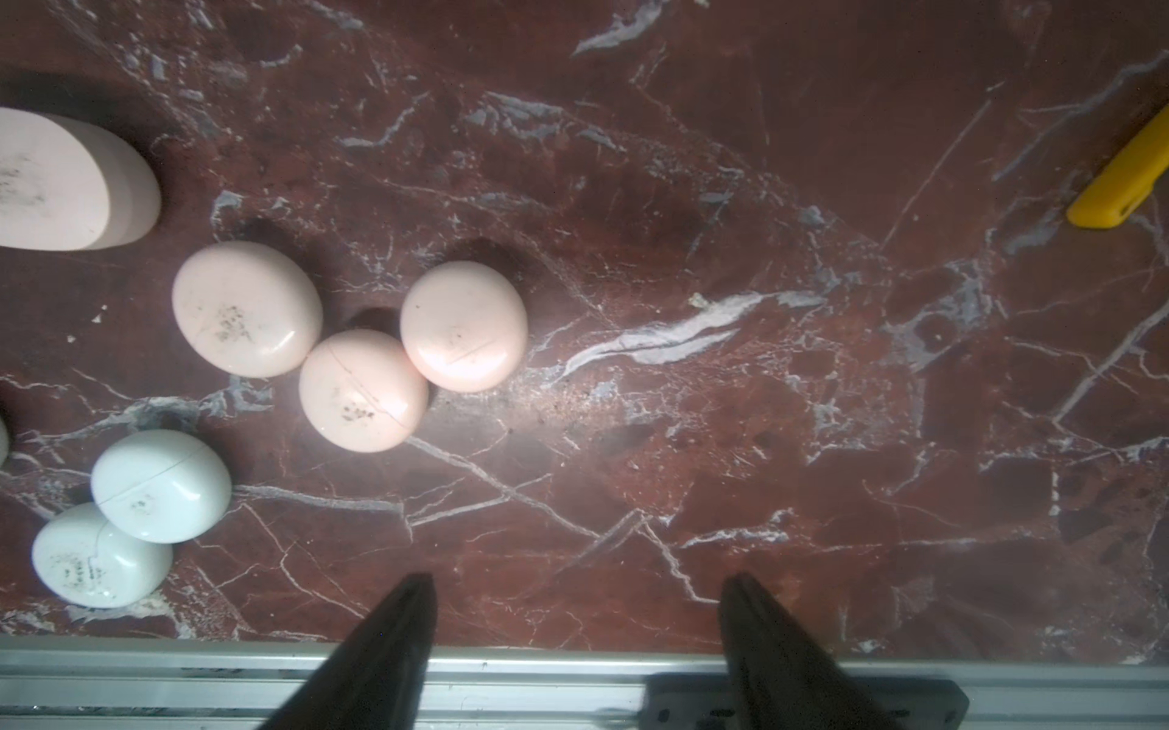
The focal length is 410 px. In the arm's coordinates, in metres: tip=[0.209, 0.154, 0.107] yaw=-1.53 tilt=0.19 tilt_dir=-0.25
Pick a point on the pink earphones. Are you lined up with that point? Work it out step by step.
Pink earphones: at (464, 324)
Going straight down, the gripper lands at: (565, 410)
Error right in the image ~ -0.038 m
Error up in the image ~ 0.044 m
Image right, in the arm's axes = (cos(yaw), sin(yaw)) = (cos(-1.53), sin(-1.53)) = (0.041, -0.999)
Image up, in the arm's axes = (-sin(yaw), cos(yaw)) = (0.999, 0.041)
Move = error right * image right + error up * image up = -0.038 * (0.041, -0.999) + 0.044 * (0.999, 0.041) = (0.042, 0.040) m
Target = tip + move = (0.209, 0.154) + (0.042, 0.040) = (0.251, 0.194) m
Distance to move = sqrt(0.042**2 + 0.040**2) = 0.058 m
Lined up (within 0.02 m)? 0.058 >= 0.02, so no
